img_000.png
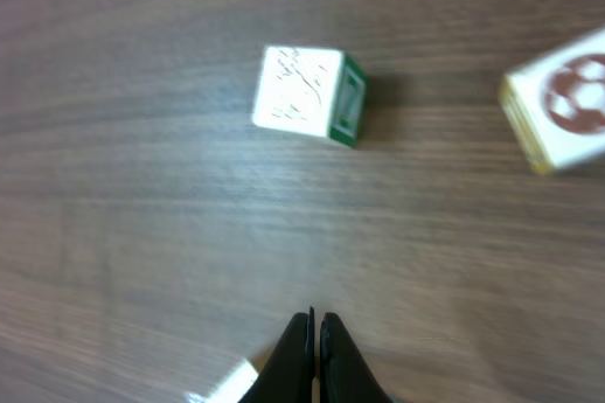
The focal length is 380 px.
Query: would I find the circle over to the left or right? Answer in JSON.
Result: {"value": "right"}
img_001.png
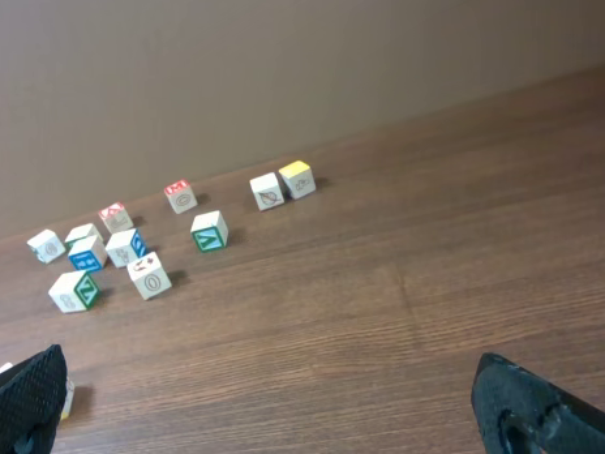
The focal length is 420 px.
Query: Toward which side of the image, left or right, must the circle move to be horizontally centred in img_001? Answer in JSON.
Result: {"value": "right"}
